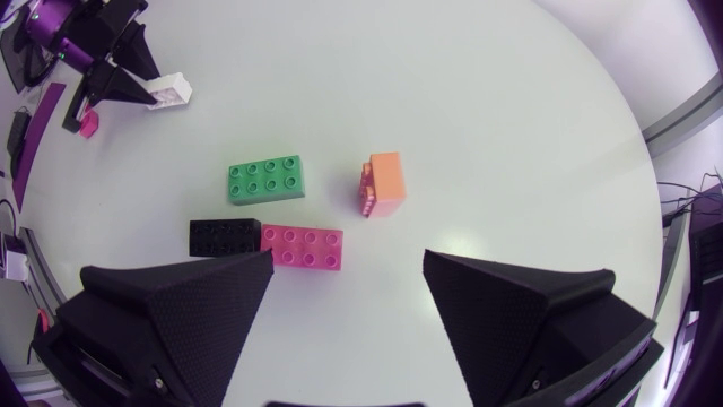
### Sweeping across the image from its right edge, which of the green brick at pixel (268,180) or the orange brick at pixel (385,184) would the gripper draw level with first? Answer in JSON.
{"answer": "the orange brick"}

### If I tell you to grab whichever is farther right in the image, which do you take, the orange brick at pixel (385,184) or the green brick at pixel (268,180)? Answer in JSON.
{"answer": "the orange brick"}

